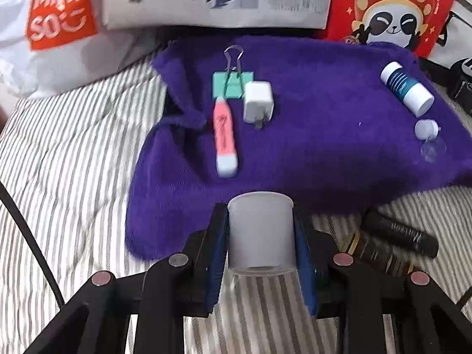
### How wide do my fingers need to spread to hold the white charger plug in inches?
1.1 inches

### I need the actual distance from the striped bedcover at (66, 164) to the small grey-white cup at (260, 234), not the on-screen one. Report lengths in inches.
8.3 inches

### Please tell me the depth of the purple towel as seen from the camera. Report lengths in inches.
9.3 inches

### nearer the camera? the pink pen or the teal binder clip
the pink pen

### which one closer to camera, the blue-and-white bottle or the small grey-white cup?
the small grey-white cup

